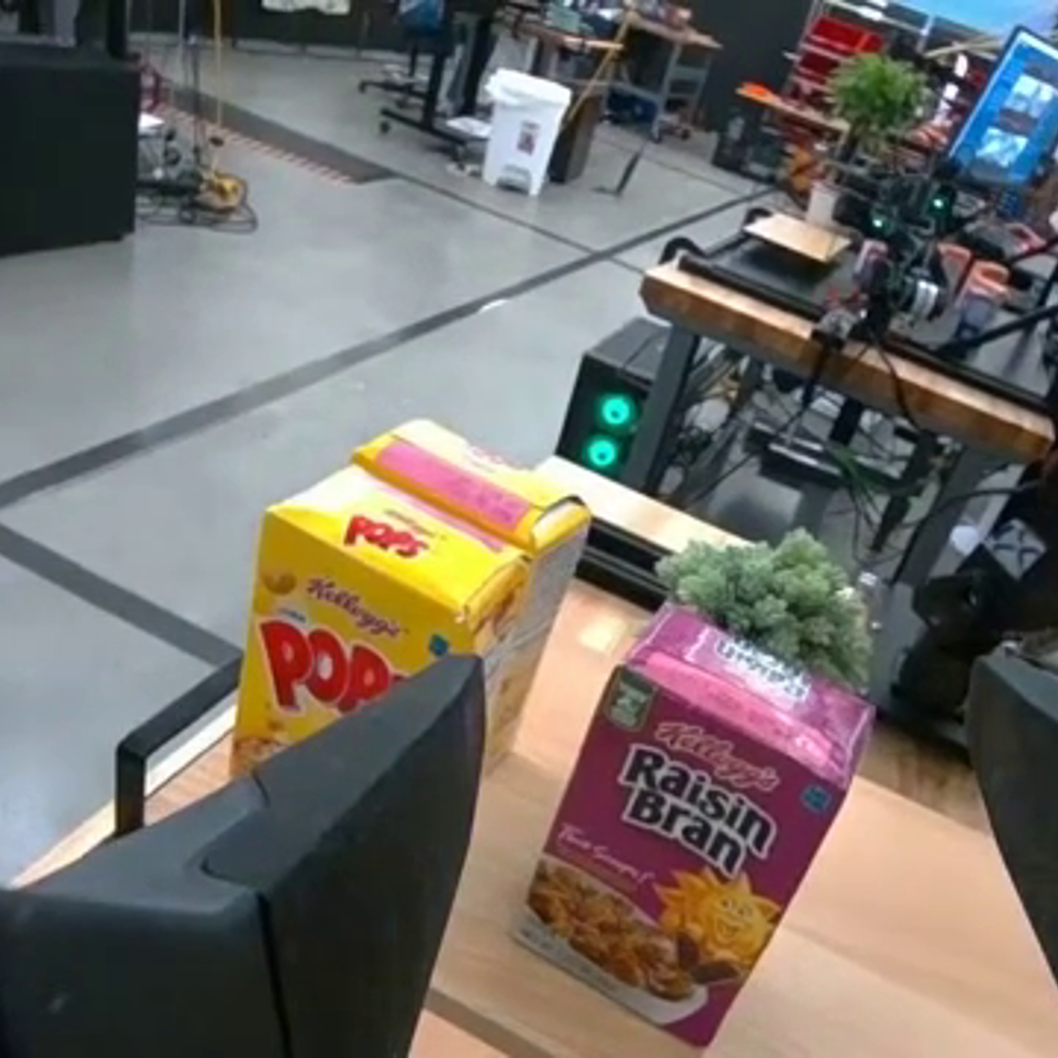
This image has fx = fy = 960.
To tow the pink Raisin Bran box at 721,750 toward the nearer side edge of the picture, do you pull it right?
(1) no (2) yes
(2) yes
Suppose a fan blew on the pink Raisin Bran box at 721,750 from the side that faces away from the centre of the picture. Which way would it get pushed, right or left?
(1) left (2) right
(1) left
